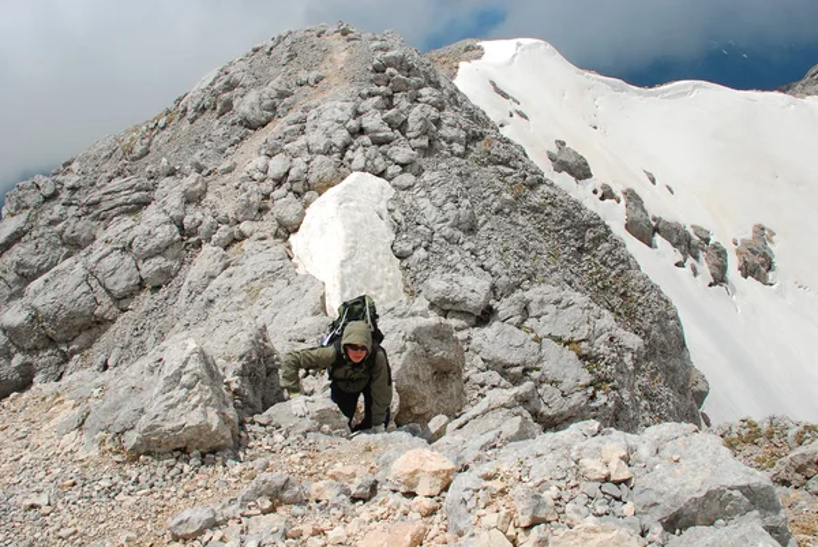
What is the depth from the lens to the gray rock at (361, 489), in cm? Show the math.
Opposite edges: (349, 488), (377, 488)
Physical span across the line of sight ≈ 29.8 cm
Span in pixels = 377 − 349 = 28 px
Focal length ≈ 630 px
Distance from the camera = focal length × physical span / span in pixels = 630 × 29.8 / 28 = 670.5 cm
